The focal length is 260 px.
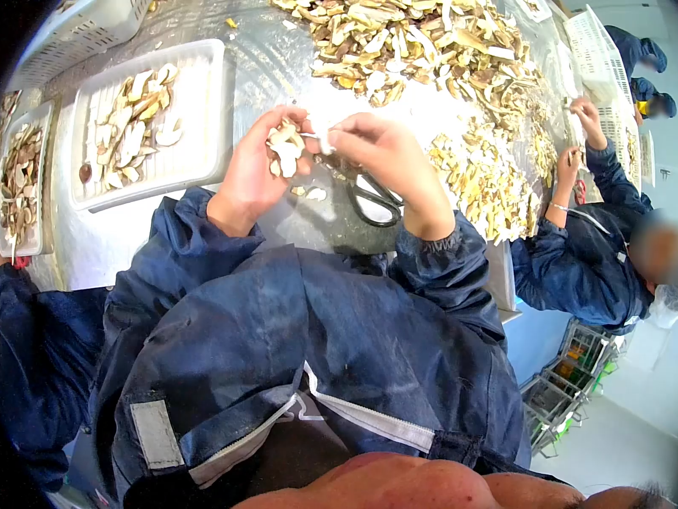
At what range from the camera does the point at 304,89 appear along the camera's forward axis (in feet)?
1.048

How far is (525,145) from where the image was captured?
0.474 metres

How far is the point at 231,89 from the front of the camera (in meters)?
0.288

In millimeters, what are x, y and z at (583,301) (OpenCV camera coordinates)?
(608, 119, 430)

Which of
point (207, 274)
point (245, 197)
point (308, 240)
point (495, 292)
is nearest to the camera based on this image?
point (207, 274)

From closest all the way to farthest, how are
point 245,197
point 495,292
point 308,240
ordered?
point 245,197 → point 308,240 → point 495,292

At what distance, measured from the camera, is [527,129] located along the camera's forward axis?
46.6cm

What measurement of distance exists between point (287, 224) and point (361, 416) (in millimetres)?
279

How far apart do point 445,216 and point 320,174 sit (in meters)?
0.184

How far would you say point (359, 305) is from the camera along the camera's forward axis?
198mm

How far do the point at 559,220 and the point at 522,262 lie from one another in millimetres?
219

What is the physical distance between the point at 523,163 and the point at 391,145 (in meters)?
0.469

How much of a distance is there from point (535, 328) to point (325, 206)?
277.8 centimetres

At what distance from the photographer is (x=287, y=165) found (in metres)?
0.301

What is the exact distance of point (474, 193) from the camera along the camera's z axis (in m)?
0.437

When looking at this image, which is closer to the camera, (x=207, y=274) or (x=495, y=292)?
(x=207, y=274)

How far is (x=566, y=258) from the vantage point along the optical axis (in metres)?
0.482

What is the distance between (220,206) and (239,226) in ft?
0.113

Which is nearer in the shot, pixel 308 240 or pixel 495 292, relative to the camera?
pixel 308 240

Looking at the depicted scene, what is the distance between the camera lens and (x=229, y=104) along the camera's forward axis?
11.57 inches

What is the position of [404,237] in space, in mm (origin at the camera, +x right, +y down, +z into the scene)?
(82, -21, 321)

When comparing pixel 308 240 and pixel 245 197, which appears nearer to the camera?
pixel 245 197

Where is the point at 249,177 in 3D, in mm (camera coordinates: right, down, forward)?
(-97, -82, 260)
